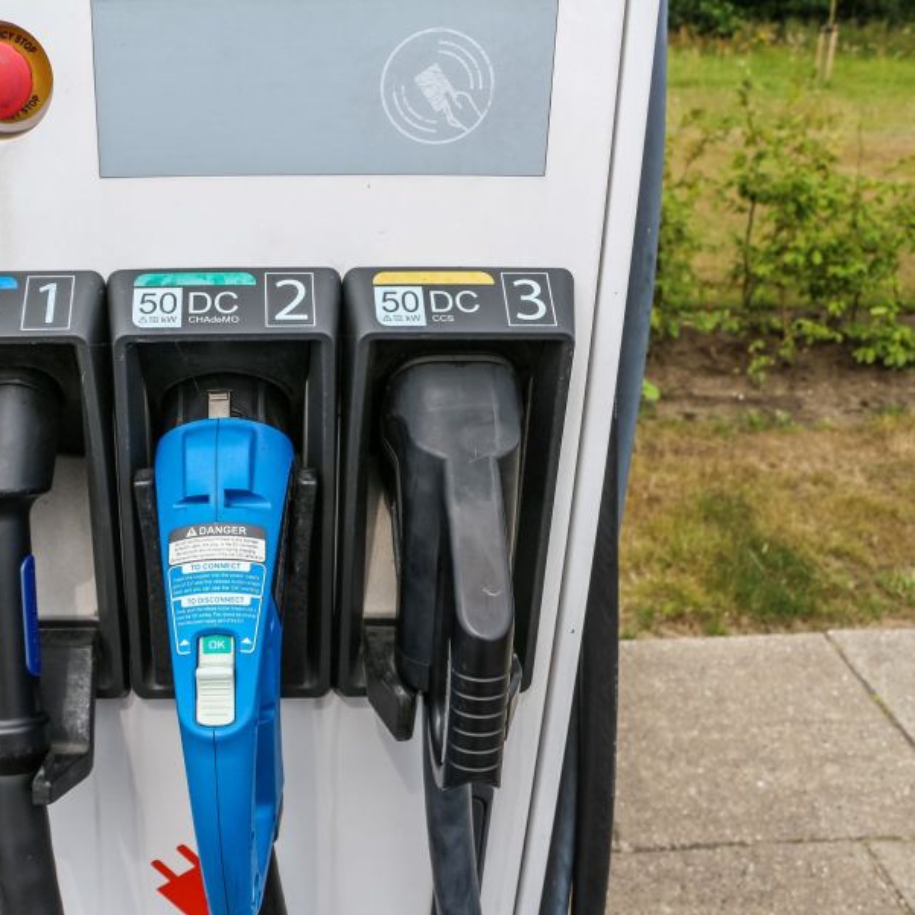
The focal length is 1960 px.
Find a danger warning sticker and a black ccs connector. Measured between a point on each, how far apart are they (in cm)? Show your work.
Danger warning sticker: at (216, 580), depth ≈ 104.9 cm
Black ccs connector: at (454, 554), depth ≈ 104.8 cm
Offset across the image ≈ 12.8 cm
Depth offset = 104.9 - 104.8 = 0.1 cm
Distance = √(offset across the image² + depth offset²) = √(12.8² + 0.1²) = 12.8 cm
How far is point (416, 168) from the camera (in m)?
1.078
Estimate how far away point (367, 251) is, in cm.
109.4
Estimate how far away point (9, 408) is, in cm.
109.0
